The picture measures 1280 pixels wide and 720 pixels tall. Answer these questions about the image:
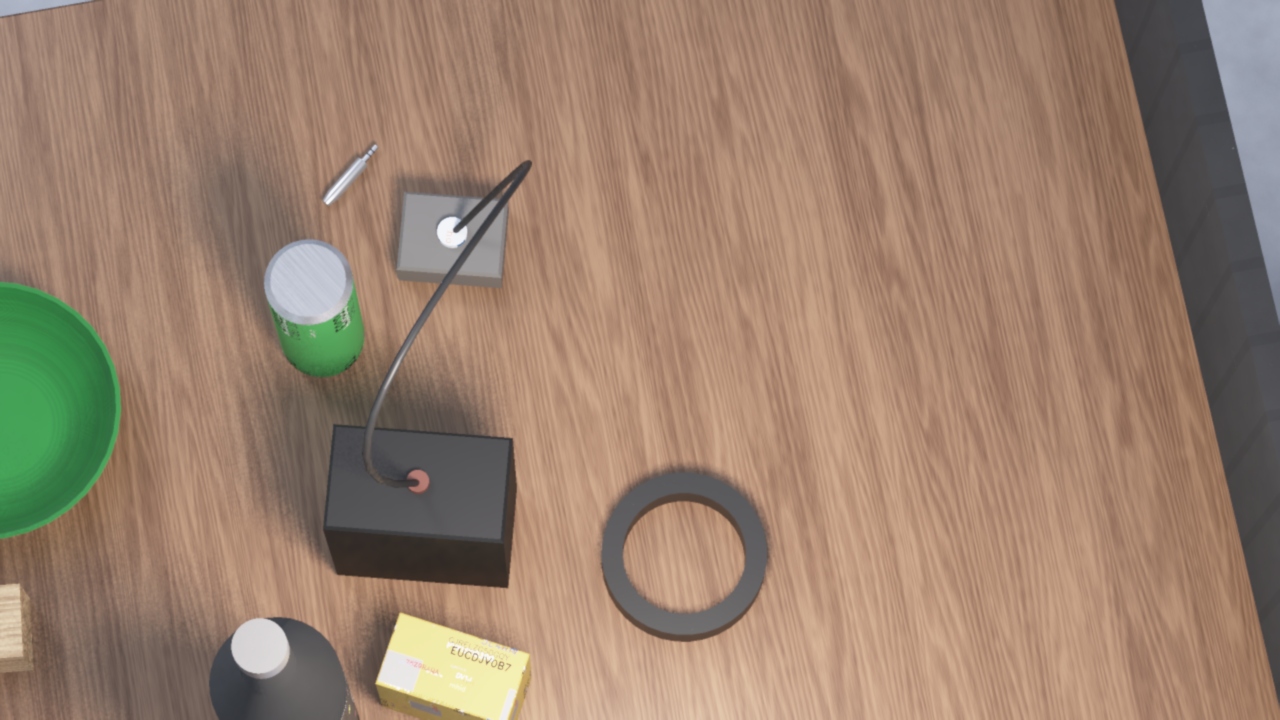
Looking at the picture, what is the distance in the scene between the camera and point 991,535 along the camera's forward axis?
7.973ft

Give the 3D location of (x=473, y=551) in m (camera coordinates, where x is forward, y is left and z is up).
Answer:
(2.316, 0.099, -0.114)

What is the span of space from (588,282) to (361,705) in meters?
0.304

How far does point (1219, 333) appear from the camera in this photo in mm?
2381

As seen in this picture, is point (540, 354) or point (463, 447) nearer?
point (463, 447)

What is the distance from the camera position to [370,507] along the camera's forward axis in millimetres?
2289

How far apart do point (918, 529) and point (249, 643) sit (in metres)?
0.507

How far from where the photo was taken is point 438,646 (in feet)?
7.623

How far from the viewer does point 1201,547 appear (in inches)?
95.67

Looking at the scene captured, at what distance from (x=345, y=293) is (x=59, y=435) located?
232 mm

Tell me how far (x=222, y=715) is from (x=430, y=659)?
0.539 ft

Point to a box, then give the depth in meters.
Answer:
(451, 674), 2.319 meters

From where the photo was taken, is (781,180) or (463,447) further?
(781,180)

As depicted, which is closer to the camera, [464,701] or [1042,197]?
[464,701]

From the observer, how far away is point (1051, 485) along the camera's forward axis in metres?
2.439

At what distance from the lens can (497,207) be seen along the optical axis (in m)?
2.178

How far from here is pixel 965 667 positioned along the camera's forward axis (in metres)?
2.409

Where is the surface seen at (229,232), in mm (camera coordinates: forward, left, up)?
(2474, 260, 81)
